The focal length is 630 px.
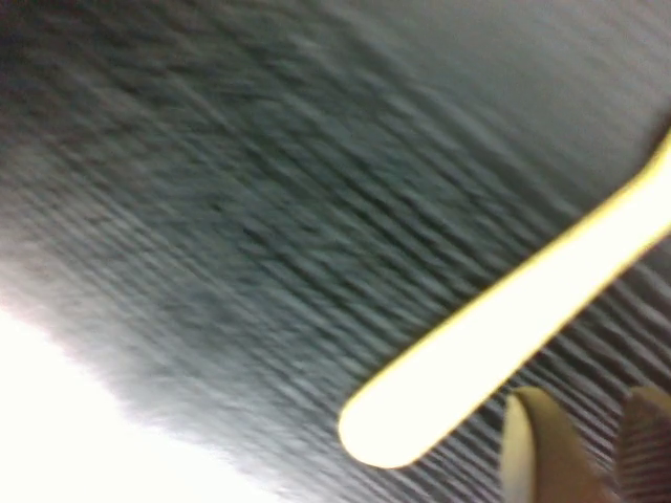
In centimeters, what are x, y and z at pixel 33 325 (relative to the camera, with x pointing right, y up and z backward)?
(-8.1, -1.6, -17.4)

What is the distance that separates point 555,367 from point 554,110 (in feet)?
0.233

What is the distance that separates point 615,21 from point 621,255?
2.41 inches

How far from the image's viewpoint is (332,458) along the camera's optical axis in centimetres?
18.4

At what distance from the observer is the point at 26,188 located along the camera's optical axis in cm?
16.9

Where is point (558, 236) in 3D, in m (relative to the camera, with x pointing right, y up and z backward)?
(0.061, 0.008, -0.173)

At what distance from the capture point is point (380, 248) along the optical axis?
0.177 m

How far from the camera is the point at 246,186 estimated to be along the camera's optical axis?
0.171 meters

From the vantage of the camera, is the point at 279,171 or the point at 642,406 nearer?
the point at 642,406

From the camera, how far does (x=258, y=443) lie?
183 mm

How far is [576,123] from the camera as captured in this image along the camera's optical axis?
173 millimetres

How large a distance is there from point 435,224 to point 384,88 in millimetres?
39

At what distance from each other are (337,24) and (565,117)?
66mm

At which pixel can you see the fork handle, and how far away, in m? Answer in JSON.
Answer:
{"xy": [503, 335], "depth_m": 0.174}

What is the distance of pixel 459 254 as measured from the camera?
177 millimetres

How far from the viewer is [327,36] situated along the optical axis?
0.167m

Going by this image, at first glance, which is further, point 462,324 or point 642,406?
point 462,324
